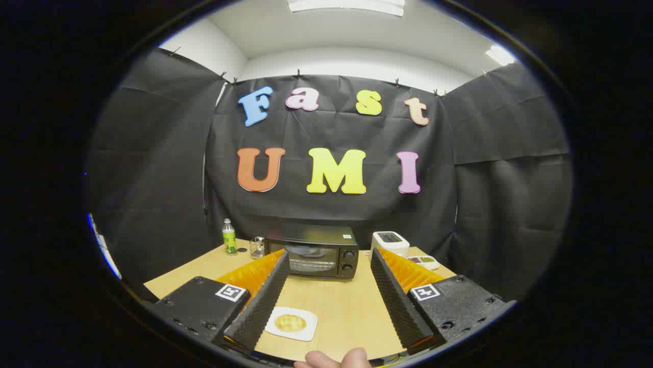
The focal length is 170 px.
the spot at pixel x=342, y=122 depth beyond the spot at pixel x=329, y=231 (m): 0.347
the spot at pixel x=319, y=155 z-depth (m): 1.000
deeper object, the spot at pixel x=406, y=211 vs the spot at pixel x=301, y=293: spot at pixel x=406, y=211
